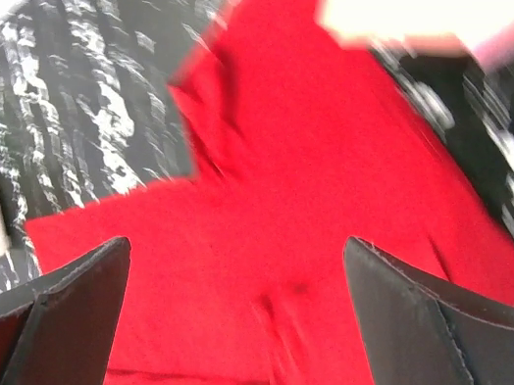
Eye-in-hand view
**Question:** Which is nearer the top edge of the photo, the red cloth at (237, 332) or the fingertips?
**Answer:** the fingertips

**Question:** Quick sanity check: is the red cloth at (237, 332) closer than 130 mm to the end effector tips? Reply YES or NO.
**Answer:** NO

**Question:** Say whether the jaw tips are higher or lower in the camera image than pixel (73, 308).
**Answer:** higher

